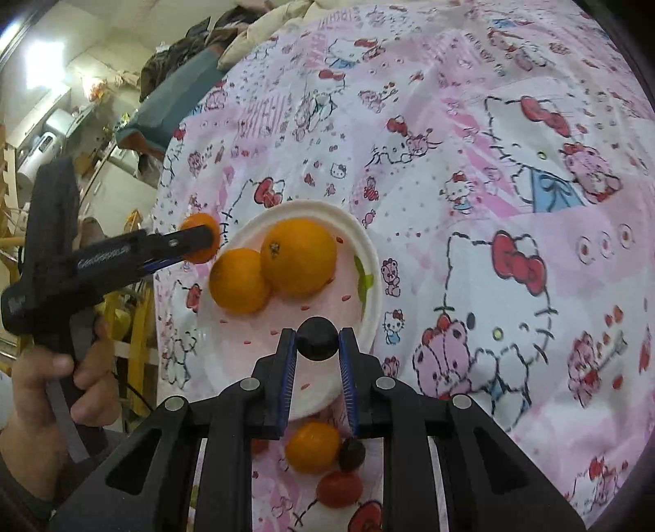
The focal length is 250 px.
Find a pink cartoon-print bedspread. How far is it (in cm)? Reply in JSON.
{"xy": [485, 137], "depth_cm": 15.9}
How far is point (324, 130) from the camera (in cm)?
25.1
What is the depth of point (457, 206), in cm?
15.5
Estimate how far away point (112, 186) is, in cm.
173.4
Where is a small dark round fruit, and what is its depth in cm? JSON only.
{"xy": [353, 451], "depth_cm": 13.8}
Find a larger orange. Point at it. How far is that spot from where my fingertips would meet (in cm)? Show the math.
Where the fingertips would meet: at (319, 341), depth ≈ 12.9 cm
Larger orange: at (299, 250), depth ≈ 18.4 cm
Forward = object depth − fingertip depth = 18.4 − 12.9 = 5.5 cm
Right of the fingertips ≈ -1.5 cm
Down from the fingertips ≈ -5.3 cm
Distance = √(forward² + right² + down²) = √(5.5² + (-1.5)² + (-5.3)²) = 7.8 cm
